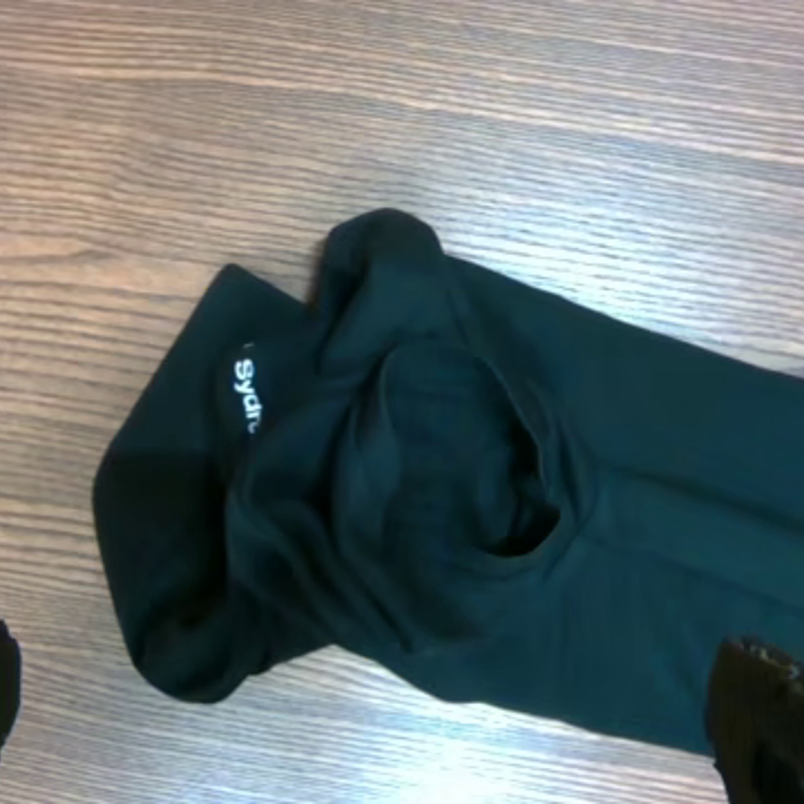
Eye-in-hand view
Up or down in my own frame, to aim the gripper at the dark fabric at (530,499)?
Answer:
down
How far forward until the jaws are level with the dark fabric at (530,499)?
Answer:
20.0 cm
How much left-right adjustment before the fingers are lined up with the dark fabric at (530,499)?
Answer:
7.3 cm right
